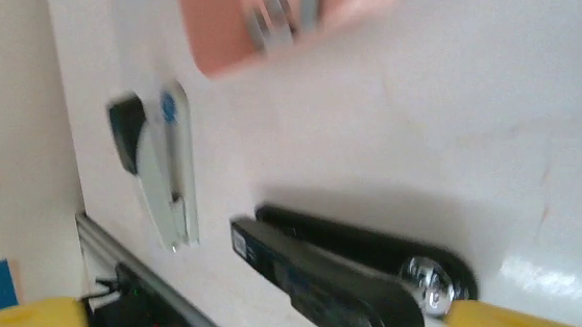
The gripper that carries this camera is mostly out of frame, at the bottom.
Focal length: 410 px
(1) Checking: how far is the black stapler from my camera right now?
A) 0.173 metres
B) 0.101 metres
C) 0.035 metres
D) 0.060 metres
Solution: A
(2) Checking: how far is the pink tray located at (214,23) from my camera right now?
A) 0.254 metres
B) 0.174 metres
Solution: A
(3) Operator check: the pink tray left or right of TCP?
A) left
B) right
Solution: A
